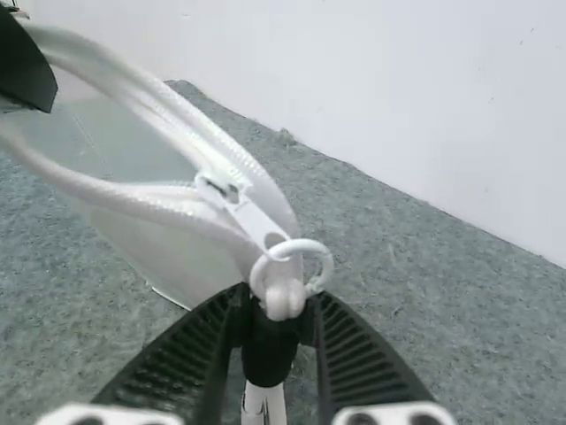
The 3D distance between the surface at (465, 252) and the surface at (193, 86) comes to 48.4 centimeters.
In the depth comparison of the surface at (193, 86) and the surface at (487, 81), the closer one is the surface at (487, 81).
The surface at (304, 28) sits 47.5 centimeters from the camera.
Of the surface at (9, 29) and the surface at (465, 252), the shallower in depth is the surface at (9, 29).
